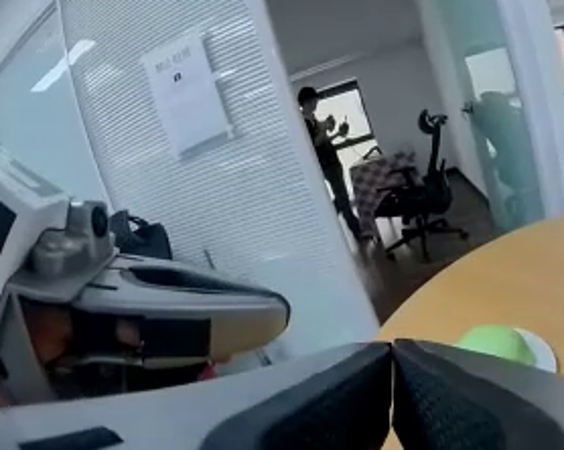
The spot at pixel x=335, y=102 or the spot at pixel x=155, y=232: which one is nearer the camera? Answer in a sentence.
Looking at the spot at pixel x=335, y=102 and the spot at pixel x=155, y=232, what sits nearer the lens is the spot at pixel x=155, y=232.
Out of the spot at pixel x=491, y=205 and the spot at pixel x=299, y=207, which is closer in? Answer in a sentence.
Between the spot at pixel x=299, y=207 and the spot at pixel x=491, y=205, the nearer to the camera turns out to be the spot at pixel x=299, y=207.
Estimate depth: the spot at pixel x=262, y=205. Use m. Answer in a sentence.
The image puts the spot at pixel x=262, y=205 at a depth of 1.38 m.
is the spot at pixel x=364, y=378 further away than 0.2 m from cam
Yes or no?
No
